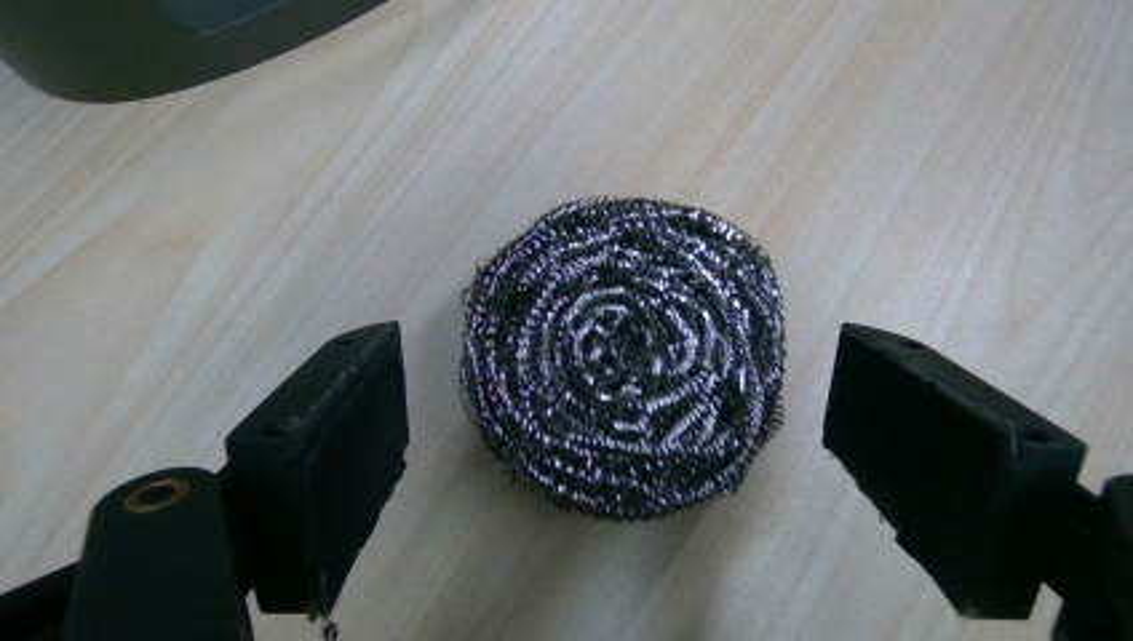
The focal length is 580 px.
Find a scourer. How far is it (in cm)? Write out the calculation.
Pixel: (623, 353)
Endpoints: (463, 359), (784, 359)
Apparent size = 784 − 463 = 321 px
True size ≈ 5.3 cm
Distance = focal length × true size ÷ apparent size = 580 × 5.3 ÷ 321 = 9.6 cm
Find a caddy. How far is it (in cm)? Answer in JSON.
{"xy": [134, 54], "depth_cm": 13.0}
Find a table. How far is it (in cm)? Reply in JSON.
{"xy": [936, 161], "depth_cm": 14.5}
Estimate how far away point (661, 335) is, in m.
0.093
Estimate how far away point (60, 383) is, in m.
0.128
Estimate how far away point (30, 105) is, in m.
0.142
